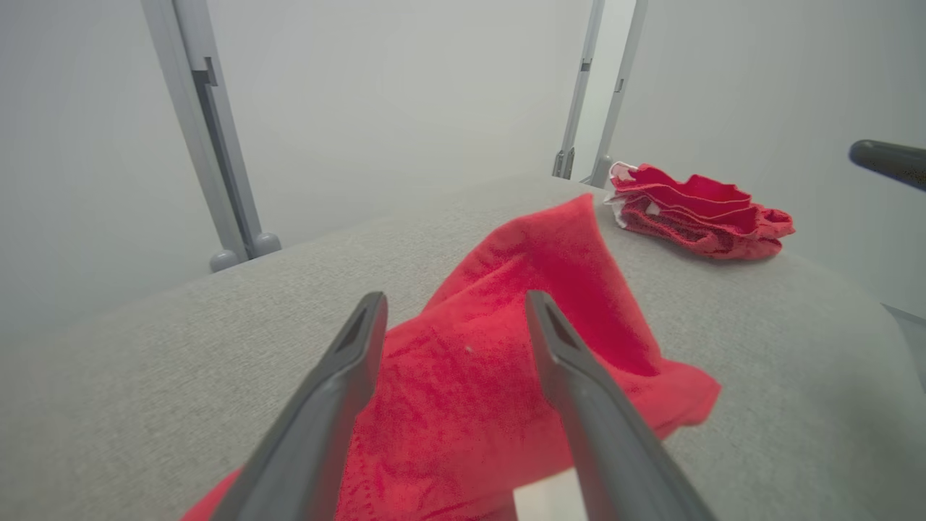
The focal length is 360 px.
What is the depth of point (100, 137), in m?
0.395
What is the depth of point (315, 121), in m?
0.583
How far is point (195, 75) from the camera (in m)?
0.447
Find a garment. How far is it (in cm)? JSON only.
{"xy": [696, 212], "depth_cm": 32.5}
